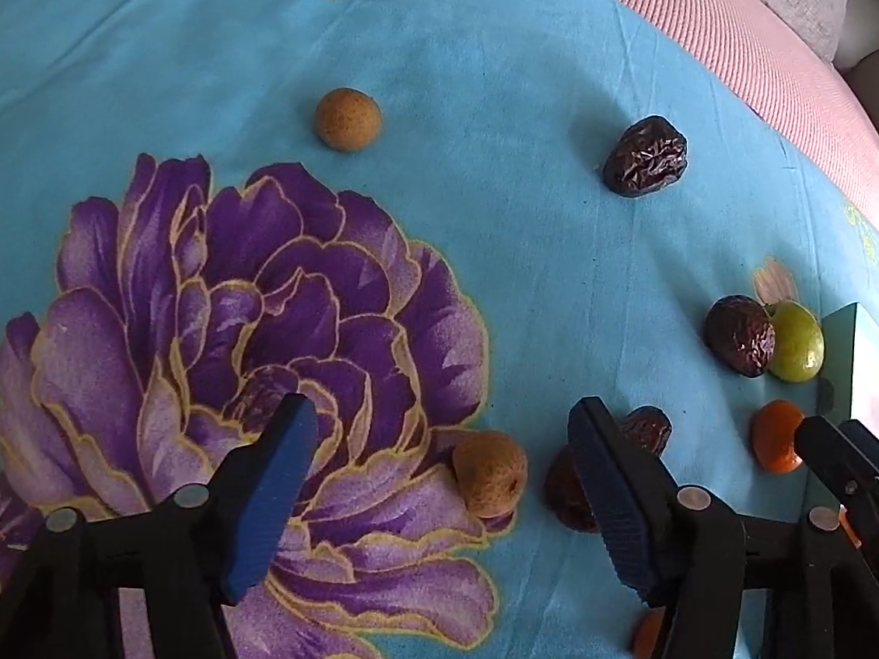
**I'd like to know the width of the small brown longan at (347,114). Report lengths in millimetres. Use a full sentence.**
To grasp the small brown longan at (347,114), the gripper must open about 26 mm.

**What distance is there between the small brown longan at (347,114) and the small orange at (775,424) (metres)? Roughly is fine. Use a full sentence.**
The small orange at (775,424) lies at a distance from the small brown longan at (347,114) of about 0.23 m.

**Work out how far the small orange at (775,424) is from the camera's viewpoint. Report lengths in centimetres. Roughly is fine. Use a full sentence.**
Seen from the camera, the small orange at (775,424) lies at a depth of 18 cm.

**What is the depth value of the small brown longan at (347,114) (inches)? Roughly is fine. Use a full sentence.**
The small brown longan at (347,114) is at a depth of 7 in.

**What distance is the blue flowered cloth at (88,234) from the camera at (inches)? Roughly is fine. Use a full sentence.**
The blue flowered cloth at (88,234) lies at roughly 5 in from the camera.

